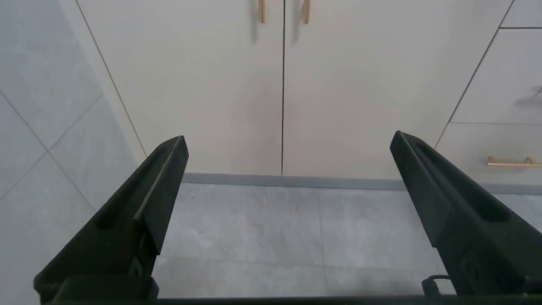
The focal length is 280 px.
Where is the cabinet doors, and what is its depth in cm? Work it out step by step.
Pixel: (212, 85)
Opposite edges: (117, 87), (282, 87)
Size in pixels = 282 - 117 = 165 px
True size ≈ 41.0 cm
Depth = focal length × true size / size in pixels = 280 × 41.0 / 165 = 69.6 cm
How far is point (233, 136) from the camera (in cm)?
78.5
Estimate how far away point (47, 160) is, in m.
0.544
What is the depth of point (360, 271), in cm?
80.2
